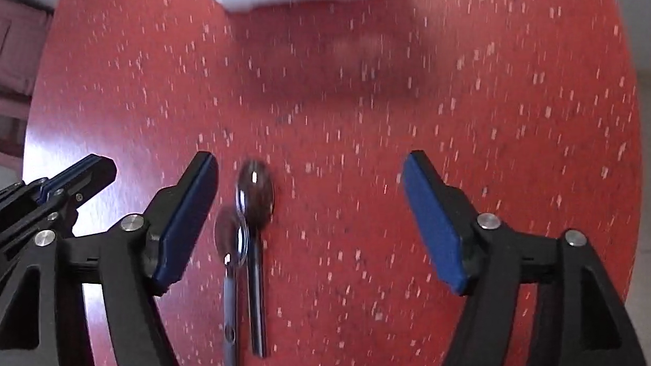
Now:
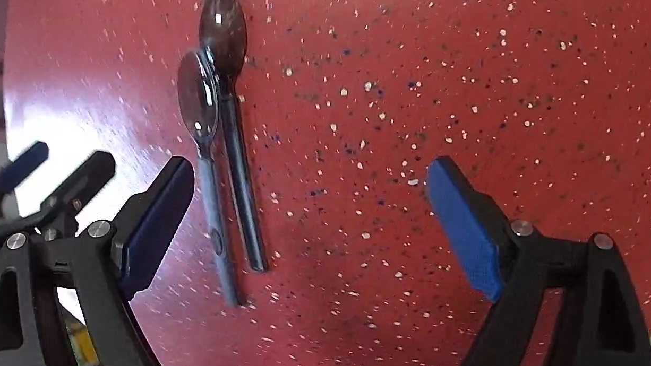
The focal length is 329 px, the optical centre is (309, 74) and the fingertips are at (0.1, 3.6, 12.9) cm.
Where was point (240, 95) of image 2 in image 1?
[264, 241]
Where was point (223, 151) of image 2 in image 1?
[243, 275]
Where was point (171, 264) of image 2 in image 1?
[184, 340]
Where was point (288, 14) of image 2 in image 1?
[308, 193]
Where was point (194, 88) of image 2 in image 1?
[228, 231]
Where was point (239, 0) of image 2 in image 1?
[271, 174]
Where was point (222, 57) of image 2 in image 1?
[252, 210]
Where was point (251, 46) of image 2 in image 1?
[277, 209]
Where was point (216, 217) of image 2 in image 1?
[232, 317]
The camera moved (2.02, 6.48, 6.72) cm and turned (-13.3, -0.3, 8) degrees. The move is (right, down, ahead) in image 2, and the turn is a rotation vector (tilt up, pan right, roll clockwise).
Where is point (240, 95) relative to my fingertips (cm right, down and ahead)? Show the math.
Same point in image 1: (264, 241)
Lens distortion: too large to triangulate
Depth by eye ~ 18.5 cm
Right of the camera = (x - centre x) * depth / focal length = (240 - 309) * 18.5 / 329 = -3.9 cm
Down from the camera = (y - centre y) * depth / focal length = (95 - 74) * 18.5 / 329 = 1.2 cm
From the fingertips = (right, down, depth) - fingertips = (-3.9, 1.2, 18.5) - (0.1, 3.6, 12.9) = (-4.0, -2.4, 5.6) cm
Would closing now pinch that exact spot? no
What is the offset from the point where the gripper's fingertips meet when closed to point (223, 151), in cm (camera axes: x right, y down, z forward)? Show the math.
Same point in image 1: (243, 275)
Lens distortion: large, but it mostly cancels out here
With the camera's turn undone = (243, 275) rotated by (13.3, 0.3, -8) degrees = (272, 188)
Disparity in x = 272 - 223 = 49 px
Pixels from centre = 272 - 309 = -37 px
Depth = (focal length * move right - pixels from centre * move ahead) / disparity = (329 * 2.02 - (-37) * 6.72) / 49 = (664.58 - (-248.64)) / 49 = 913.22 / 49 = 18.6 cm
Right of the camera ~ -5.2 cm
Down from the camera ~ 4.6 cm
From the fingertips = (right, down, depth) - fingertips = (-5.2, 4.6, 18.6) - (0.1, 3.6, 12.9) = (-5.3, 1.0, 5.7) cm
Would closing now pinch that exact spot? no
